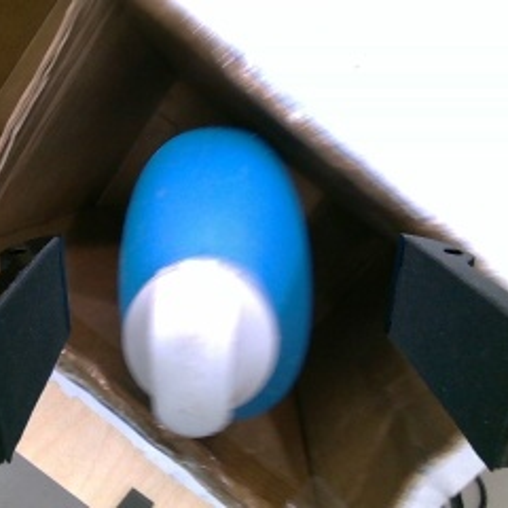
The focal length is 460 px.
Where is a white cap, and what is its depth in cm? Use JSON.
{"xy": [212, 280], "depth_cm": 9.7}
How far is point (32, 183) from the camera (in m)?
0.15
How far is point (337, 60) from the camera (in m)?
0.26
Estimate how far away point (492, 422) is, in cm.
7.1
